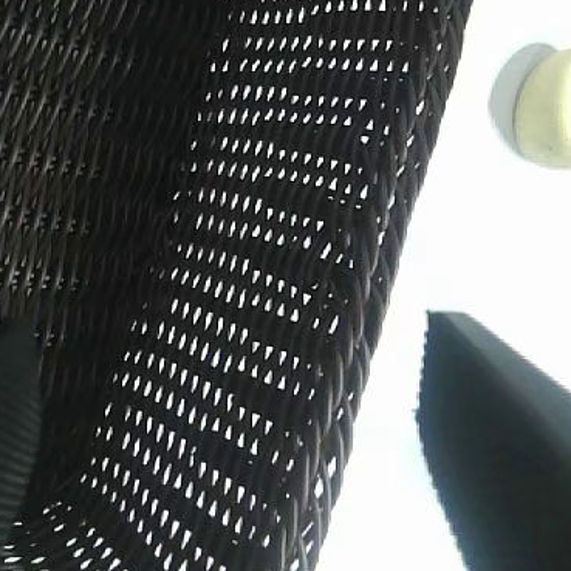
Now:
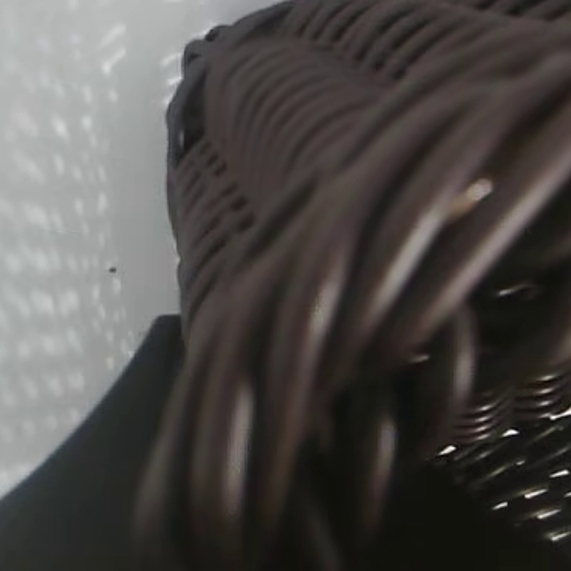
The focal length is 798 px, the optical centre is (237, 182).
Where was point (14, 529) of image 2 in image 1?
on the gripper
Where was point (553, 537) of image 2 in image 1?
on the gripper
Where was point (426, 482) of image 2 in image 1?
on the gripper
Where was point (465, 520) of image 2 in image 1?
on the gripper
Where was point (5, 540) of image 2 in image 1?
on the gripper
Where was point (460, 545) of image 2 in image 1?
on the gripper
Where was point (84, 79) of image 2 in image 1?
out of view
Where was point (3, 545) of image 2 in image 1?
on the gripper
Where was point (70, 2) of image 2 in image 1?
out of view
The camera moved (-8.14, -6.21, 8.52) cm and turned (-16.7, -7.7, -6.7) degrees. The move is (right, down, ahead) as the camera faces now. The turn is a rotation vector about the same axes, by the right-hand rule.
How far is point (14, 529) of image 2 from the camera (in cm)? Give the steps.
Match in image 1: it moves with the camera, so can't triangulate
Depth: about 6.3 cm
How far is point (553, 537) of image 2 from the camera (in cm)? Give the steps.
Match in image 1: it moves with the camera, so can't triangulate
Depth: about 6.8 cm
